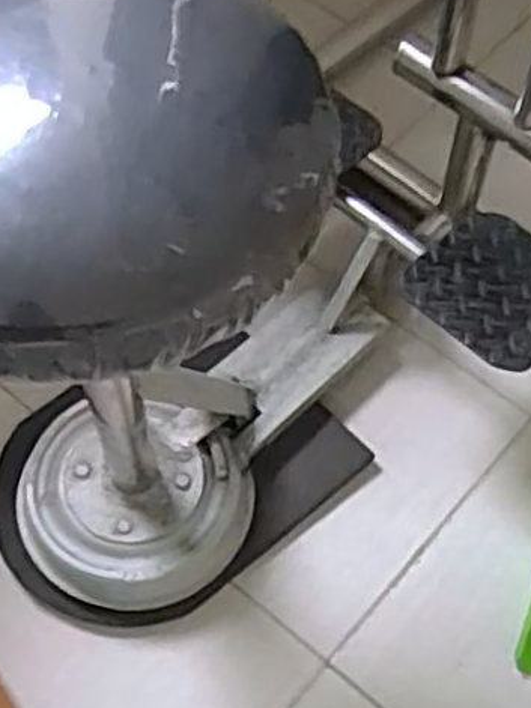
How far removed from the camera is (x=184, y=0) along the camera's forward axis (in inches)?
24.81

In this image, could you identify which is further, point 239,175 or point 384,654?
point 384,654

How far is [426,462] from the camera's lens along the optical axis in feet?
3.661

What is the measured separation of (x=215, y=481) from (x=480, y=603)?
318mm

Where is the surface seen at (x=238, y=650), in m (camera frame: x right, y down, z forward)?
(-0.030, 0.323, 1.022)

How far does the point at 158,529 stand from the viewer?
101.2 cm

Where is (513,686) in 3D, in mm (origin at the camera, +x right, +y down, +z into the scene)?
(260, 349, 989)

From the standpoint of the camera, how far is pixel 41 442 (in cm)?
105.7

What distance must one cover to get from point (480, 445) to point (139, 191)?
68.6 centimetres

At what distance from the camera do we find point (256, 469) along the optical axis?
3.577 ft

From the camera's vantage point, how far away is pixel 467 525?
1.076 metres

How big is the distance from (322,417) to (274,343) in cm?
10.7

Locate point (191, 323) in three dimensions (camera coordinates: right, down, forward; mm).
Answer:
(-42, -17, 543)

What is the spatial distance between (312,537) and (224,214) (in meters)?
0.601

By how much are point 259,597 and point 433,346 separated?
0.381m

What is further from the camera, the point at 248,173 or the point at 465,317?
the point at 465,317

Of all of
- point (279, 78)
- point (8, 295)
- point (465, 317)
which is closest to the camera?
point (8, 295)

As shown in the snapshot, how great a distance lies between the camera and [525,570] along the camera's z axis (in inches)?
40.96

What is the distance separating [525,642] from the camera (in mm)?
1008

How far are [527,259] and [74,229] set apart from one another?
606 millimetres

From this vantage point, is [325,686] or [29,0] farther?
[325,686]

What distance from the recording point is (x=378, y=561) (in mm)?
1064

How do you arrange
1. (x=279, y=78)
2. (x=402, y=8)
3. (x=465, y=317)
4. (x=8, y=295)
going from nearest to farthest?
(x=8, y=295)
(x=279, y=78)
(x=465, y=317)
(x=402, y=8)
